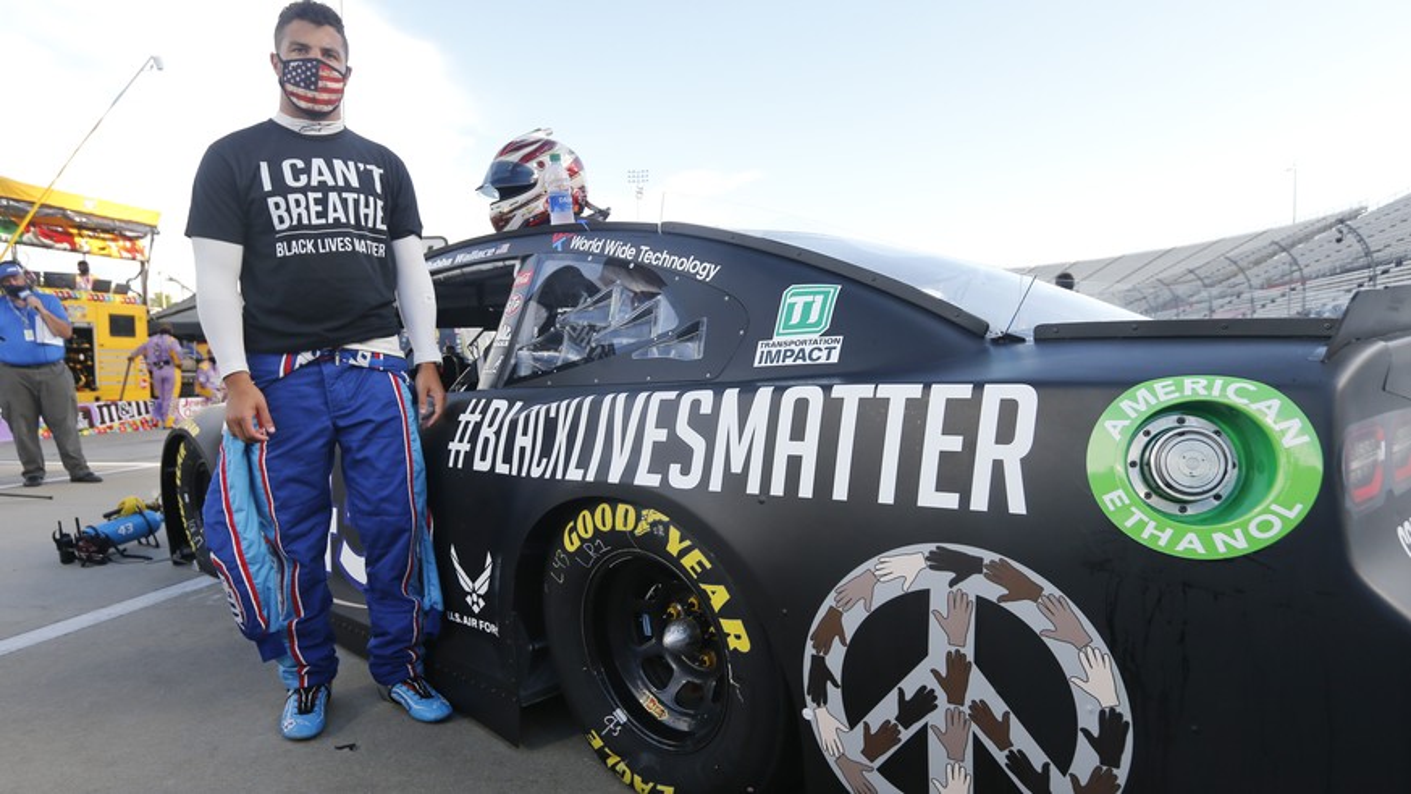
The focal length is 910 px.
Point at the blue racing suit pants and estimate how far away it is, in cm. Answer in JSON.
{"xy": [298, 515], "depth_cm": 221.7}
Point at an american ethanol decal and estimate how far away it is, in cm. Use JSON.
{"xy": [1204, 466], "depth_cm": 126.9}
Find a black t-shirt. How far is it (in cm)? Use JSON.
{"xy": [307, 232], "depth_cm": 220.8}
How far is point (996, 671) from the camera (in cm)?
138.8
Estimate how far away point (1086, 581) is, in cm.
132.1
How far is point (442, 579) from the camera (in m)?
2.300
